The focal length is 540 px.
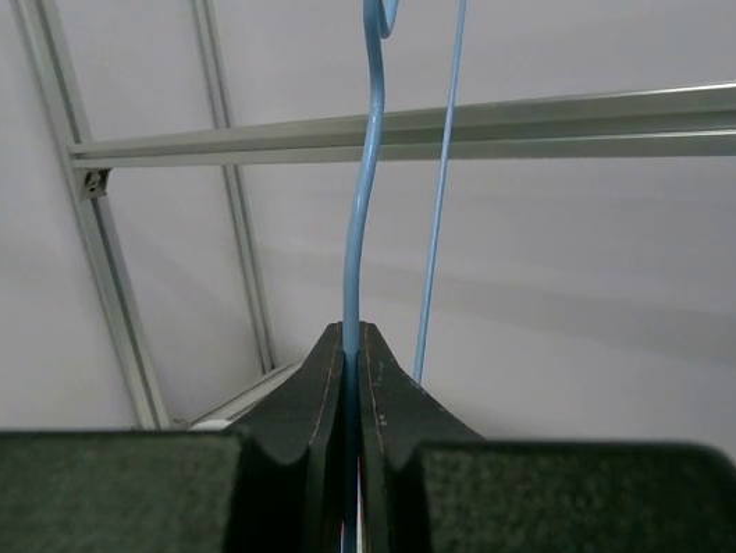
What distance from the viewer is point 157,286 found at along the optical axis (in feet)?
3.062

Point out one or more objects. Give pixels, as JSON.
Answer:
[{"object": "blue wire", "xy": [366, 184]}]

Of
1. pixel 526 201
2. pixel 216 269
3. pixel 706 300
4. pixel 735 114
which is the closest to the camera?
pixel 735 114

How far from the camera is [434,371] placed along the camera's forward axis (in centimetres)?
86.9

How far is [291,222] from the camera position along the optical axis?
3.198 ft

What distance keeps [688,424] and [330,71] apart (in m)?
0.671

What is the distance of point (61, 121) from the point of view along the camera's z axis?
665 mm

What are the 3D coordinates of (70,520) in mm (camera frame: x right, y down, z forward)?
(-17, 14, 30)

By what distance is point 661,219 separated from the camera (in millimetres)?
597

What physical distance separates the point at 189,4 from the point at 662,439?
0.968m

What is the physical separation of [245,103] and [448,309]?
0.508 m

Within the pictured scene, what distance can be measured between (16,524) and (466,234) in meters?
0.746

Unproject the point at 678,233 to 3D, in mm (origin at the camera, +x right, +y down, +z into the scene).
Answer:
(335, -47, 591)

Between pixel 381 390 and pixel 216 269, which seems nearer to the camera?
pixel 381 390

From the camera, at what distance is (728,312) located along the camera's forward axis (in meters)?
0.585

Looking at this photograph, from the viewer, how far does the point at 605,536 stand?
0.030 m

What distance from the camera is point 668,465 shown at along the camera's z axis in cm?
3.3

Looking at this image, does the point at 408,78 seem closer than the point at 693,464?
No
